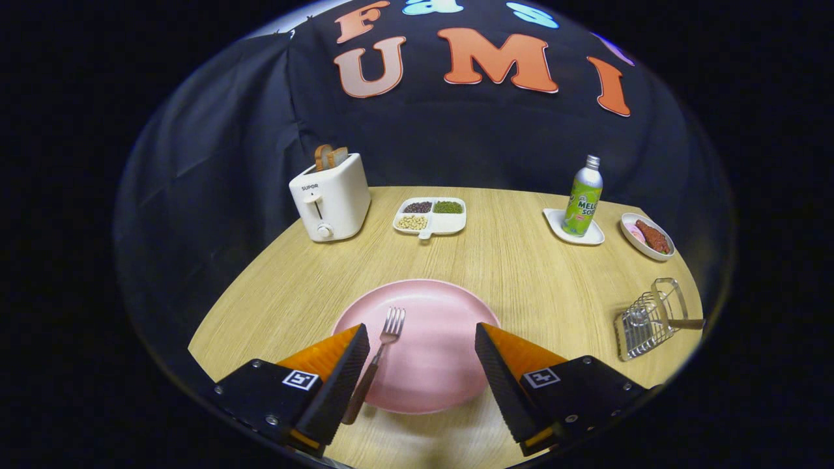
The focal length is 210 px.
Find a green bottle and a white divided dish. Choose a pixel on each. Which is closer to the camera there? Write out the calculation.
Green bottle: at (583, 198), depth ≈ 32.0 cm
White divided dish: at (431, 217), depth ≈ 47.1 cm
Depths: 32.0 < 47.1
Closer: green bottle
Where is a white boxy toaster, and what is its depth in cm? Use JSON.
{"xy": [331, 198], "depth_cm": 38.0}
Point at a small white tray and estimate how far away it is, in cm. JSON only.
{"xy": [593, 237], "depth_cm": 36.7}
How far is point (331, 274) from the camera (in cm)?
36.3
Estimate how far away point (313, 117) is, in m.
0.659
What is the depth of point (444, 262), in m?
0.370
